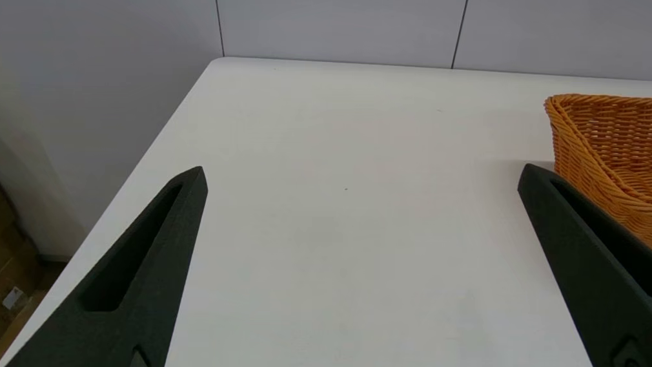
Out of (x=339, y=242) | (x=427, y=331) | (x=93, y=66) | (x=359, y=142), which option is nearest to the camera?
(x=427, y=331)

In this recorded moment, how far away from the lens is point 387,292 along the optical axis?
339mm

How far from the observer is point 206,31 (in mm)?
665

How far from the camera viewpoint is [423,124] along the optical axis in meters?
0.549

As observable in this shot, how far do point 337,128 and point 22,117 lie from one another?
657 mm

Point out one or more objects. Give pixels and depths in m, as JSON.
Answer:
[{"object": "basket", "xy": [629, 151], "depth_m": 0.466}]

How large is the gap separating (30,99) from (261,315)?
0.719 meters

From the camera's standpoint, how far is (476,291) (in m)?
0.344

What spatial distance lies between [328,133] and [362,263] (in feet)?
0.683

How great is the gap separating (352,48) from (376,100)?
130 millimetres

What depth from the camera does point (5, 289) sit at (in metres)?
1.035

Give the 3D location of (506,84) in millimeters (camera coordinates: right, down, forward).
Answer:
(288, -158, 658)

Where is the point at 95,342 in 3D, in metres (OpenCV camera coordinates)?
(-0.037, 0.025, 0.066)

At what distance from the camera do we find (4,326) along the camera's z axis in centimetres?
105.4

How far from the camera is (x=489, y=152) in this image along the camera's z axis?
1.656ft

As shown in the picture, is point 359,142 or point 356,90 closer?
point 359,142

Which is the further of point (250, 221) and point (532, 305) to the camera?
point (250, 221)

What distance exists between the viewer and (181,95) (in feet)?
2.431
